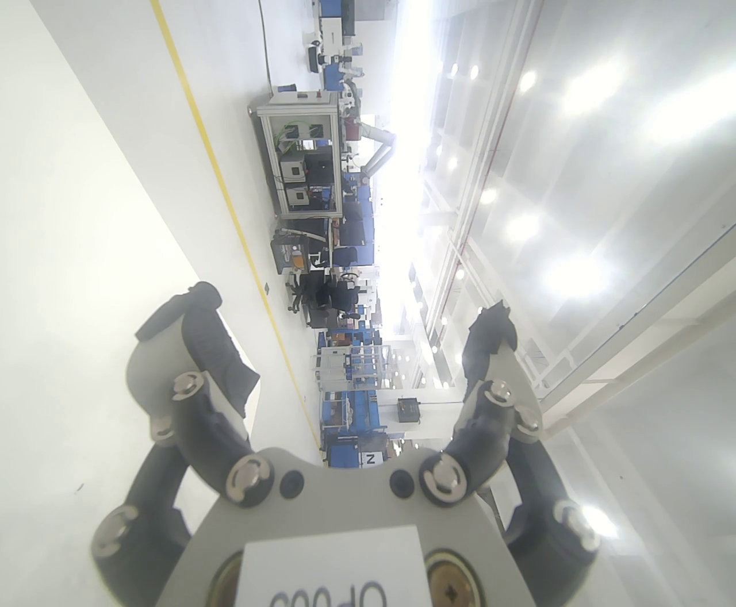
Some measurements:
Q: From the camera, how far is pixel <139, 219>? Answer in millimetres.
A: 422 millimetres.
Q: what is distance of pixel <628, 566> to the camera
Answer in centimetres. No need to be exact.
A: 342 centimetres.
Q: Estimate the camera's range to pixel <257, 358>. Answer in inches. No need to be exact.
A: 104 inches.
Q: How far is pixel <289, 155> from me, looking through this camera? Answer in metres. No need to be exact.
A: 2.93 metres.
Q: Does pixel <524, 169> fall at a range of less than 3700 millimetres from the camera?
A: No.
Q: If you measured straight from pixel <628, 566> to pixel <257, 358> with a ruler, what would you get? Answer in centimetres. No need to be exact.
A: 557 centimetres.
